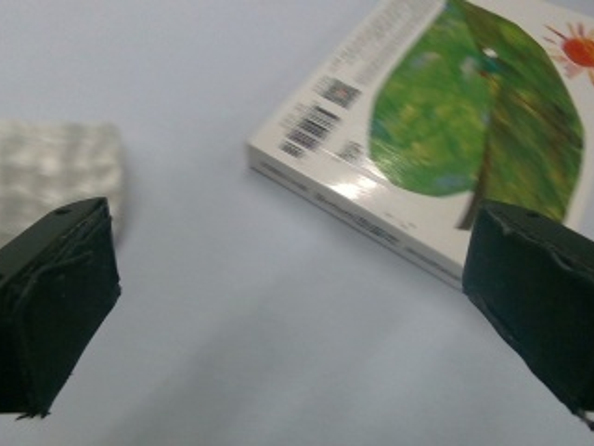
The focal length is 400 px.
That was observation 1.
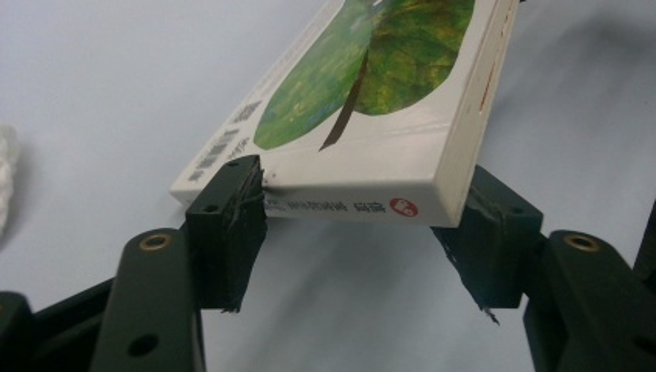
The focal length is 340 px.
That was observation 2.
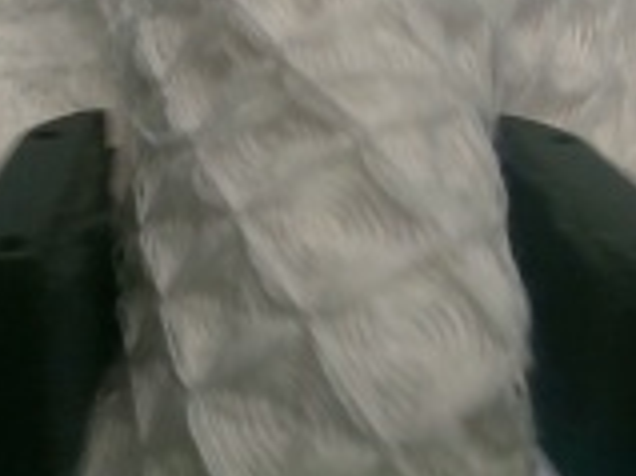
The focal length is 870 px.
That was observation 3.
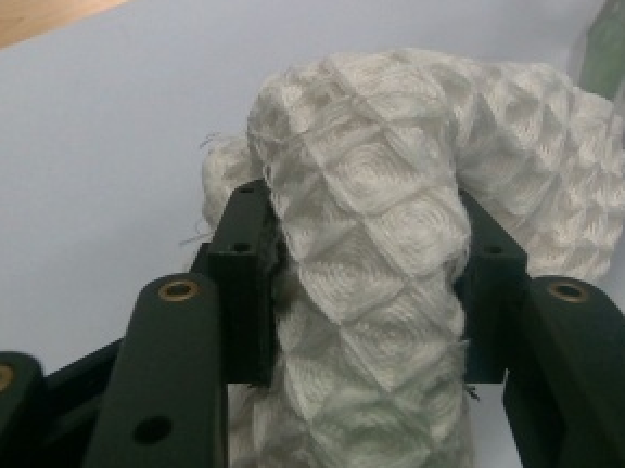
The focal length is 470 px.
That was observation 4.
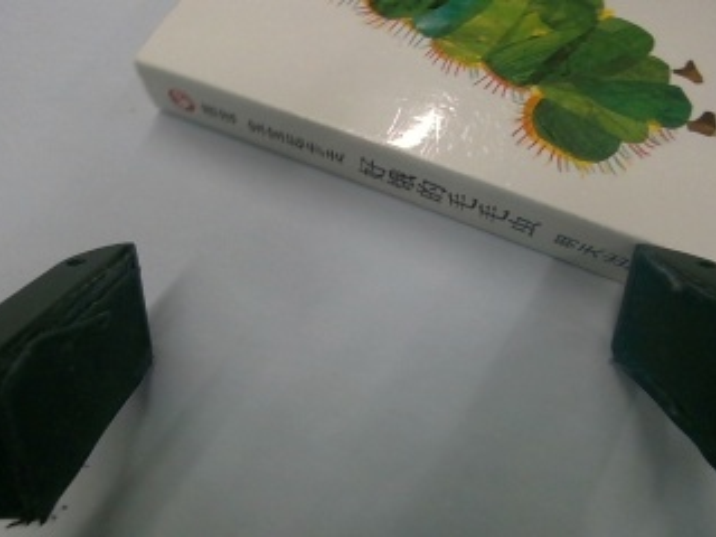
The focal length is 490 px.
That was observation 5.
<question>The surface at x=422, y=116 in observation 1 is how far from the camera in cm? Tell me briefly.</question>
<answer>The depth is 18.5 cm.</answer>
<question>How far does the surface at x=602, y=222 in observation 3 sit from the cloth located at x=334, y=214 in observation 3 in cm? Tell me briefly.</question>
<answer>I get 2.5 cm.</answer>
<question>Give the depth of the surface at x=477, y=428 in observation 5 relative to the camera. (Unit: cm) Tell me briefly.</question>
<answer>About 9.0 cm from the camera.</answer>
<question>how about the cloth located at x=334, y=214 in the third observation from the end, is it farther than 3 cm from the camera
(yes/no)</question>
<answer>Yes.</answer>
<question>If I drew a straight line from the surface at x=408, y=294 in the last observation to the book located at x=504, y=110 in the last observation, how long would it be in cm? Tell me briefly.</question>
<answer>The distance is about 4.2 cm.</answer>
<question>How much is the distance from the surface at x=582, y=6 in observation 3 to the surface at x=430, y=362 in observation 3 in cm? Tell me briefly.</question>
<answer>I'd say 5.8 cm.</answer>
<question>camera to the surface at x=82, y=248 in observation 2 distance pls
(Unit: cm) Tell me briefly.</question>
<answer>15.0 cm, roughly.</answer>
